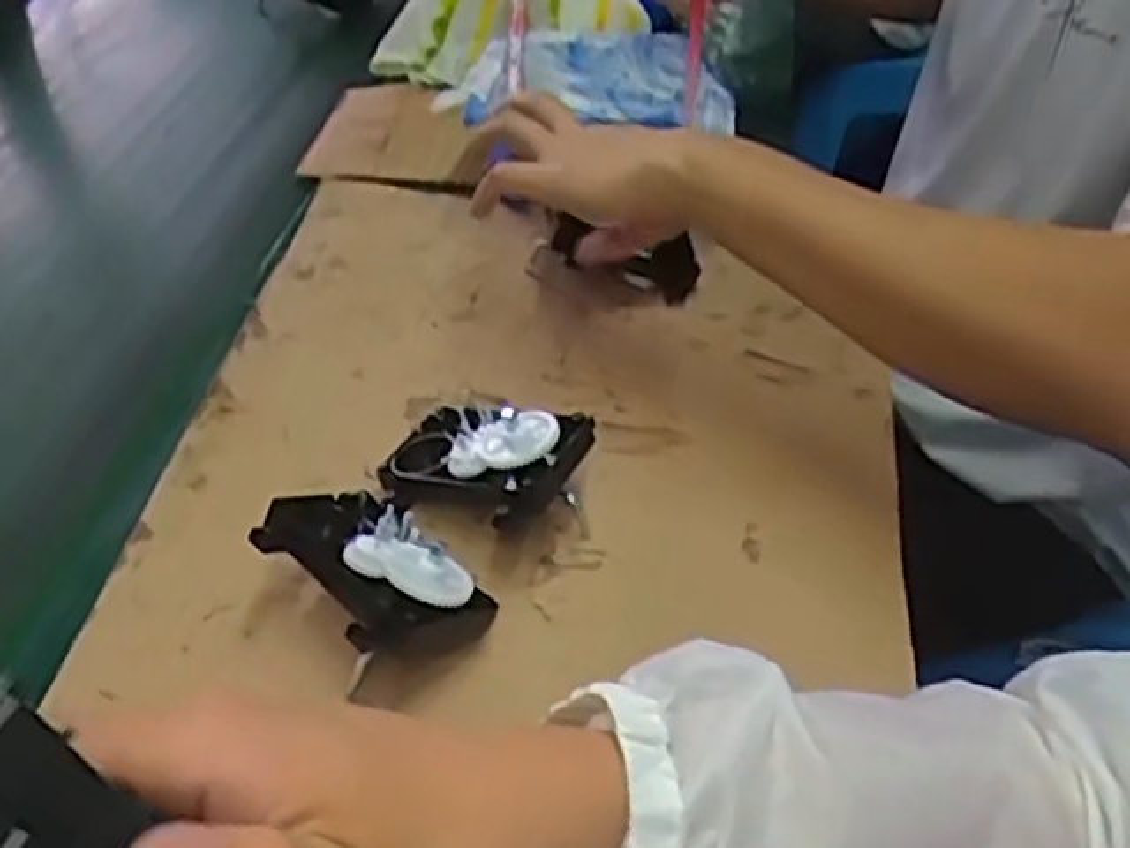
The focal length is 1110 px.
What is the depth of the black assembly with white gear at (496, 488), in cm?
56.8
